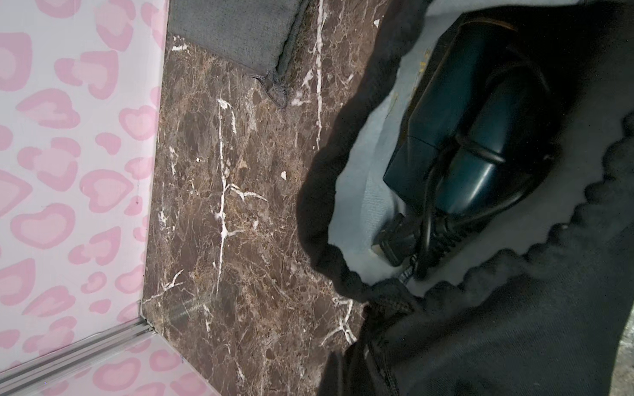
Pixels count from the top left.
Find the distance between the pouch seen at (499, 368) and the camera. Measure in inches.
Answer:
7.1 in
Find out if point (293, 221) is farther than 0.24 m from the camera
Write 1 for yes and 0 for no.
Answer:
1
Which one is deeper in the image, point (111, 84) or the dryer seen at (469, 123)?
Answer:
point (111, 84)
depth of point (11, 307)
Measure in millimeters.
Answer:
488 mm
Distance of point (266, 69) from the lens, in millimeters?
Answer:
345 mm
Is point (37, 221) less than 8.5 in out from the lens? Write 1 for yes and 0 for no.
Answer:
0
